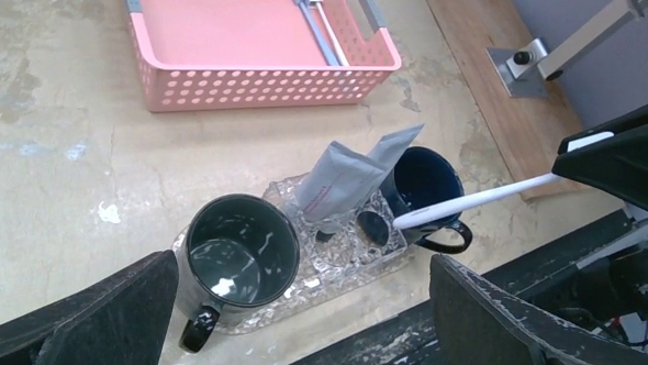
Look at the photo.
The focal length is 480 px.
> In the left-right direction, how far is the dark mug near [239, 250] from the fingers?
Left: 7.2 centimeters.
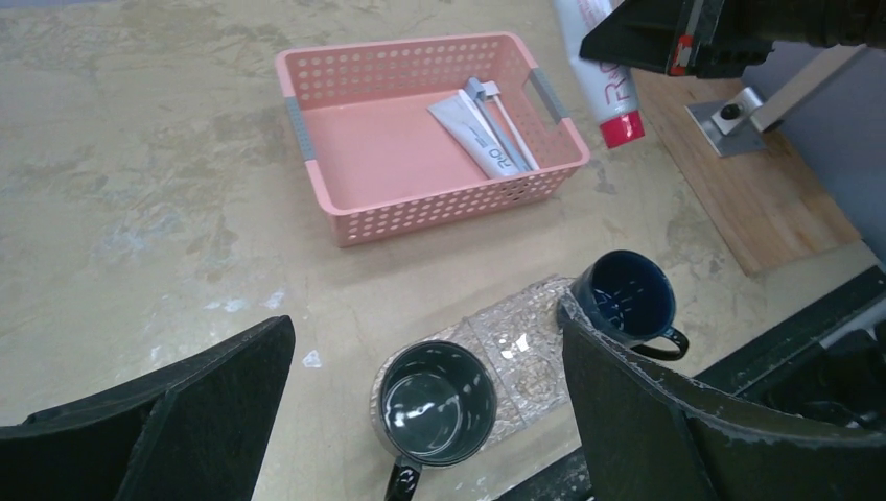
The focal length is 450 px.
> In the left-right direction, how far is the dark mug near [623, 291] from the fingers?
Right: 19.2 centimeters.
